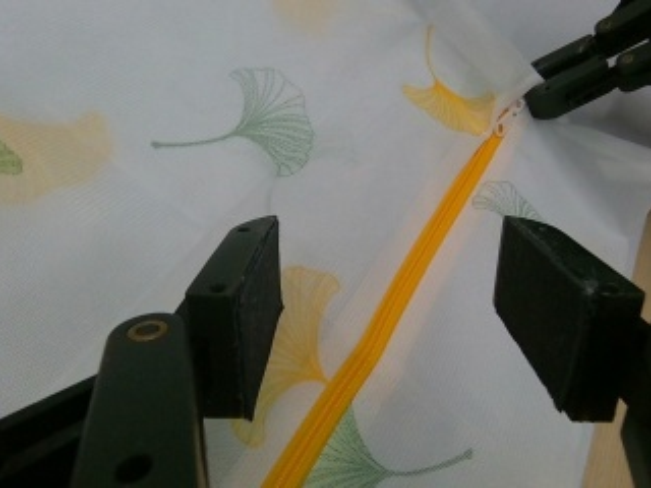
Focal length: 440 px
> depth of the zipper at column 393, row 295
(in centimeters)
17.0 centimeters
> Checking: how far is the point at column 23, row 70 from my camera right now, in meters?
0.156 meters
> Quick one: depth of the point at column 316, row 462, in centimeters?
13.9 centimeters
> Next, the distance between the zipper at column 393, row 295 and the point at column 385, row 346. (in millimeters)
20 millimeters
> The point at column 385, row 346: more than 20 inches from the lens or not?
No
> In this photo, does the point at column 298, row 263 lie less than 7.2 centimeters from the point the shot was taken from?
No
